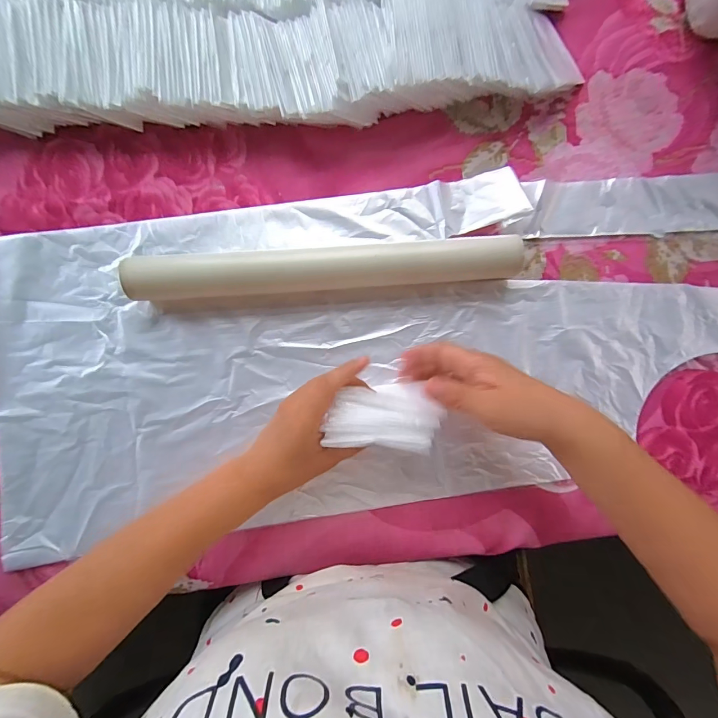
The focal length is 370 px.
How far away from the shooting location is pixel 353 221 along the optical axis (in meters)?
0.37

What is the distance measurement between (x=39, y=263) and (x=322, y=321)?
0.28 meters

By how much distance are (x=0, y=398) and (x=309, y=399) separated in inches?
12.03

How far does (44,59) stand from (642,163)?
0.57 meters

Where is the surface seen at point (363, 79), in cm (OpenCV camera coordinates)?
(0.4, -25.1, 33.1)

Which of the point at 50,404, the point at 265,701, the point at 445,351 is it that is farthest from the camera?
the point at 50,404

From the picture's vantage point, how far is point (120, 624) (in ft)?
0.83

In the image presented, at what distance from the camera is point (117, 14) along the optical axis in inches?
12.78

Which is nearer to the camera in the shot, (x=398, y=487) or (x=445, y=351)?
(x=445, y=351)

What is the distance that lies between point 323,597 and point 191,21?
48.9 centimetres

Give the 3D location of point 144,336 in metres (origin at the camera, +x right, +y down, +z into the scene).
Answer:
(-0.207, -0.021, 0.355)

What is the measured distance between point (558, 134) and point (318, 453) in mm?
392

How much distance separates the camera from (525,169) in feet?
1.22

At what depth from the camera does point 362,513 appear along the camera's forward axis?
358mm

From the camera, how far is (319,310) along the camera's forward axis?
0.36m

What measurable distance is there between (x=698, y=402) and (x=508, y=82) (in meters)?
0.36

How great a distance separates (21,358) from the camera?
1.141 feet

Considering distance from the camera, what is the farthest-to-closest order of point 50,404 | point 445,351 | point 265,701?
point 50,404 > point 445,351 > point 265,701

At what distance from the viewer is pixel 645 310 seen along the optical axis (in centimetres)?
36.7

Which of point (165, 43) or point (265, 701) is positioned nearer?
point (265, 701)

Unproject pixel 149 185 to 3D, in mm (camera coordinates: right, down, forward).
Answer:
(-206, -171, 363)

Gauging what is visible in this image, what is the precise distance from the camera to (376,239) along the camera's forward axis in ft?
1.21
